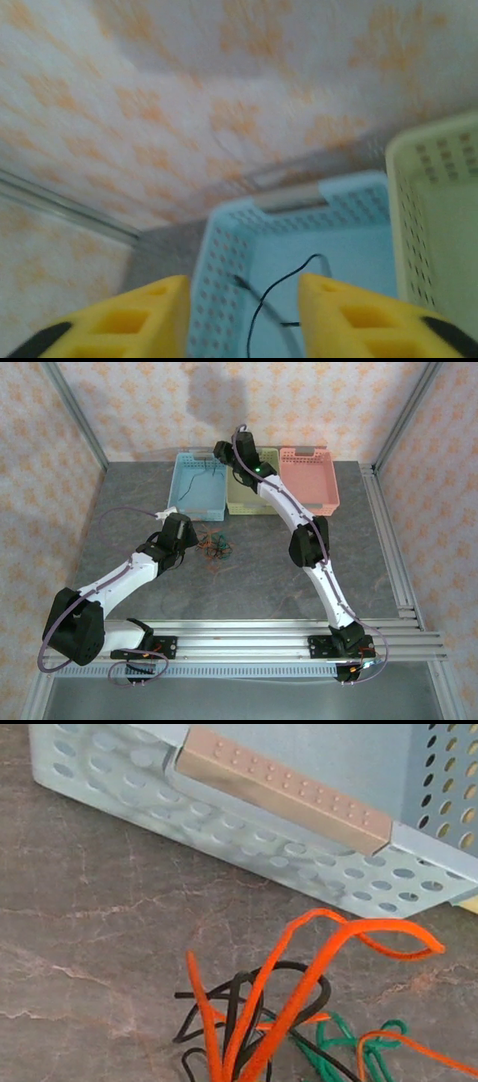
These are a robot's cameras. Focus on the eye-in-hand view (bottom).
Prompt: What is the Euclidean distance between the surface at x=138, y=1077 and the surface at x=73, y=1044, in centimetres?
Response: 3.0 centimetres or so.

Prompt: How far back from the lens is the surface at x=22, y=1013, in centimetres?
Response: 19.6 centimetres or so.

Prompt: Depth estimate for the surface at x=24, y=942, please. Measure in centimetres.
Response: That's 20.6 centimetres.

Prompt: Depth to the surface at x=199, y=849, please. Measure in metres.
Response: 0.245 metres from the camera.

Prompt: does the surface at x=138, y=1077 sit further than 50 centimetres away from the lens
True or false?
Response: false

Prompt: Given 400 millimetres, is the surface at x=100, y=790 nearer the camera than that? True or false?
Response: true

